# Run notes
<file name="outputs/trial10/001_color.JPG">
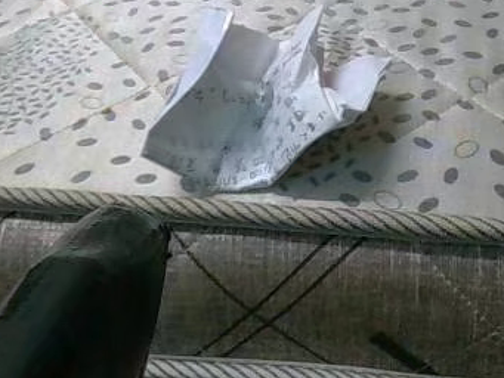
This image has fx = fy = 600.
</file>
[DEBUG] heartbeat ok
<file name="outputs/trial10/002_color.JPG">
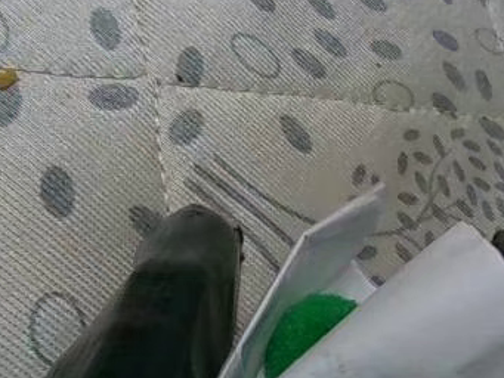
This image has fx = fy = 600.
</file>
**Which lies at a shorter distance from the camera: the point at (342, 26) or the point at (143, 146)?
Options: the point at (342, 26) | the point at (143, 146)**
the point at (143, 146)

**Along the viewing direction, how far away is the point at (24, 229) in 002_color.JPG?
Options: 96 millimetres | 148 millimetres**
96 millimetres

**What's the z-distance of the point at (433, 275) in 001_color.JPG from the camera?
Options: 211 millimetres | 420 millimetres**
211 millimetres

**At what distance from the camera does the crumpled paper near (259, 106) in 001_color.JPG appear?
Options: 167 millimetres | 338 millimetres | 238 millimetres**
238 millimetres

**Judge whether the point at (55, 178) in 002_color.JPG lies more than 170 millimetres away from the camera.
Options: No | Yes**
No

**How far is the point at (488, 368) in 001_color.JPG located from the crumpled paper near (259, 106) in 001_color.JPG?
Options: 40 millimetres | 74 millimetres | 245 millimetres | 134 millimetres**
134 millimetres

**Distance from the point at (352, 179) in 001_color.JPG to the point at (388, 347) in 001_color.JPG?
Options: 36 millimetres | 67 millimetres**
67 millimetres

